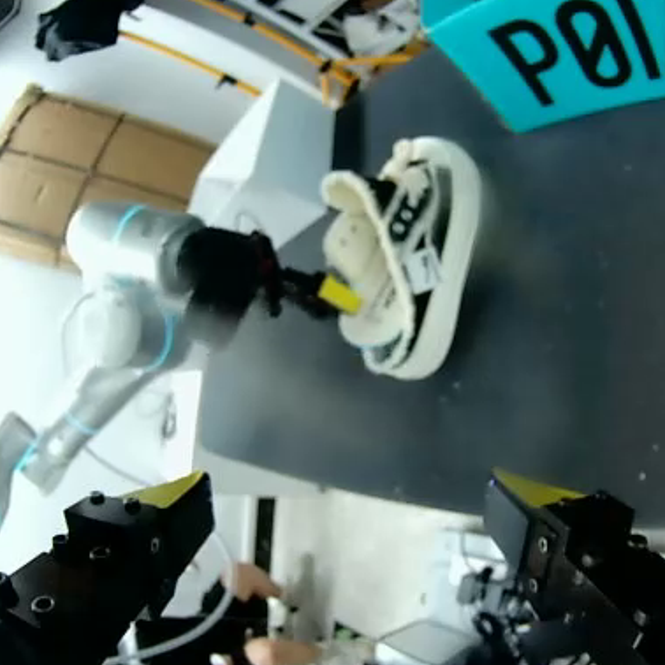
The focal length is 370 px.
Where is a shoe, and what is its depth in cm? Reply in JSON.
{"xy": [398, 243], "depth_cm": 30.0}
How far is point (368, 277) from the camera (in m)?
0.35
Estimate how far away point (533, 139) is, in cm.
30.5
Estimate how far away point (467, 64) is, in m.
0.25
